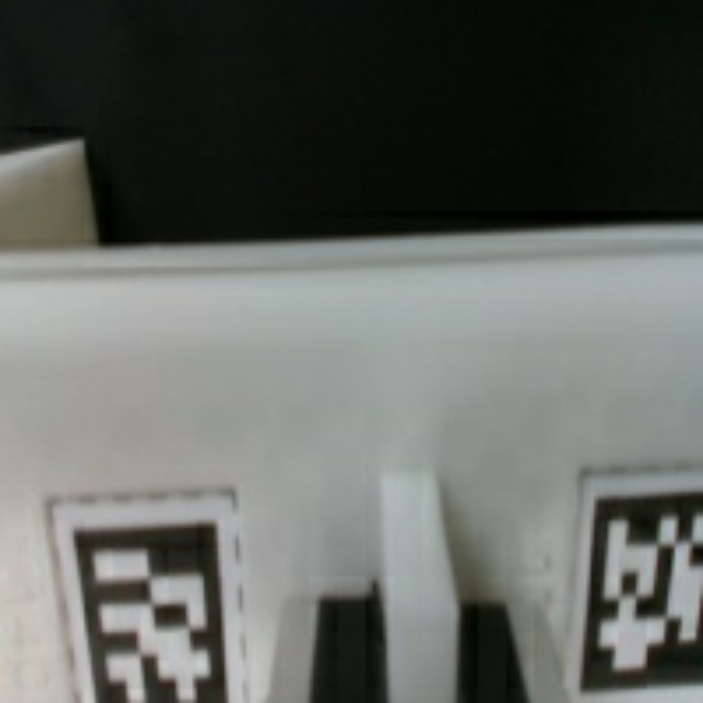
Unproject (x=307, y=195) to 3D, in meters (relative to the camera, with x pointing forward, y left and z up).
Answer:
(0.134, 0.011, 0.021)

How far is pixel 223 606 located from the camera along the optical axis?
11.2cm

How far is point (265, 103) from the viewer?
13.1 cm

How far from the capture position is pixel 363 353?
0.331ft

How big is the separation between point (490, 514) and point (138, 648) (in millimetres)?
72

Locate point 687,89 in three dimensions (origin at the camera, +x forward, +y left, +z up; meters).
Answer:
(0.128, -0.079, 0.035)

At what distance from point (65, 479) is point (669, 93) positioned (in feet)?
0.455

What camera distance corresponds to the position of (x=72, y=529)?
0.355ft

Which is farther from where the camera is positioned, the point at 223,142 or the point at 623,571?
the point at 223,142

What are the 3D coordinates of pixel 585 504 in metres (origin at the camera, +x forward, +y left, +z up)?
(0.107, -0.045, -0.017)

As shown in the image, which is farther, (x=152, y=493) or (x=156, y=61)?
(x=156, y=61)

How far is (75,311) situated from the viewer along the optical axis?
99 mm

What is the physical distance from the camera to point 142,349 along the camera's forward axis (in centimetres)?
10.1

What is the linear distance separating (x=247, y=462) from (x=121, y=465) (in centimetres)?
2.3

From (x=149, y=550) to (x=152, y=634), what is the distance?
1.1cm

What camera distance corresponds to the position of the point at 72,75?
0.428ft

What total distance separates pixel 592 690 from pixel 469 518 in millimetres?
36

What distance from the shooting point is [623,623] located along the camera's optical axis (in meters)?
0.112

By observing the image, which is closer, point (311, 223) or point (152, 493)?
point (152, 493)

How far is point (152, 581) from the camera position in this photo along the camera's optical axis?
11.1 centimetres

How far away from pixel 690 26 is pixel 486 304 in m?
0.071
